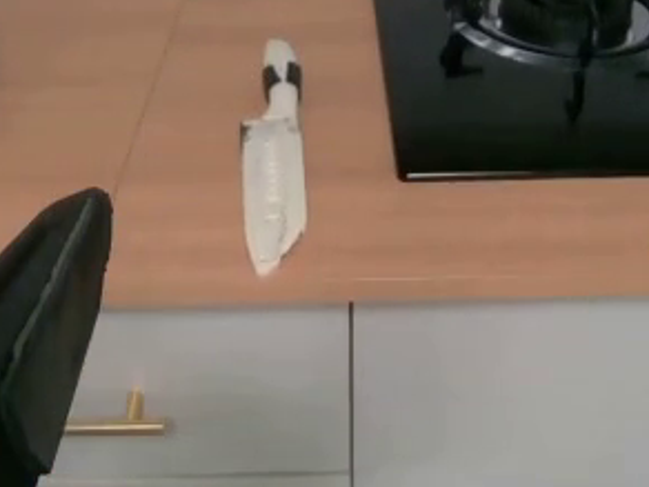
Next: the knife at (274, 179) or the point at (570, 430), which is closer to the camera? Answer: knife at (274, 179)
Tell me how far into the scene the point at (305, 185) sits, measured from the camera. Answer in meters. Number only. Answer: 0.448
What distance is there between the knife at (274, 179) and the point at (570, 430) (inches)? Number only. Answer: 12.2
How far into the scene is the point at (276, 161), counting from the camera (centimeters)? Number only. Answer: 44.7
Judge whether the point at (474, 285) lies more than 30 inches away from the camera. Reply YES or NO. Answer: NO.
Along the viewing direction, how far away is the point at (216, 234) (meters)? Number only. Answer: 0.421
